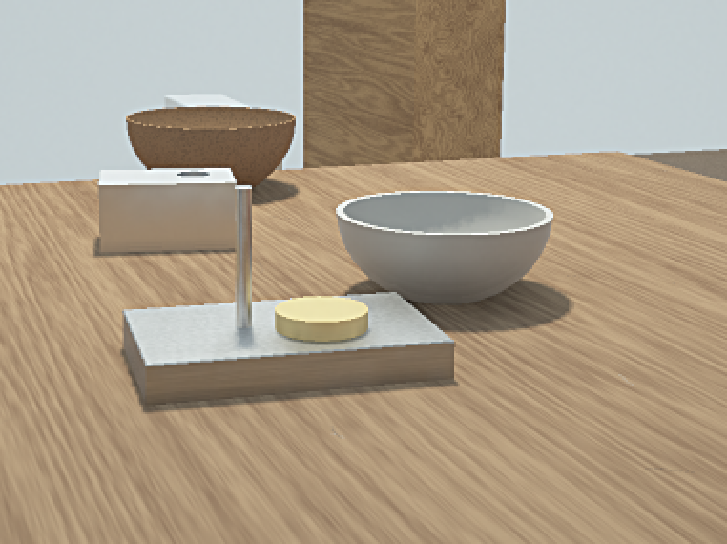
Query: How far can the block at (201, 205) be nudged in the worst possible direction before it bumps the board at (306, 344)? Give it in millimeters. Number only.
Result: 145
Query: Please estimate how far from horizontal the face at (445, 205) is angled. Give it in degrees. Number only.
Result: 79
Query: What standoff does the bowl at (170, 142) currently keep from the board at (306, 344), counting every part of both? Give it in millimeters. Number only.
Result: 252
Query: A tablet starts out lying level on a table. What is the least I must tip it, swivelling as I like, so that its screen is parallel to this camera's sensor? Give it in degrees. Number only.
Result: 76
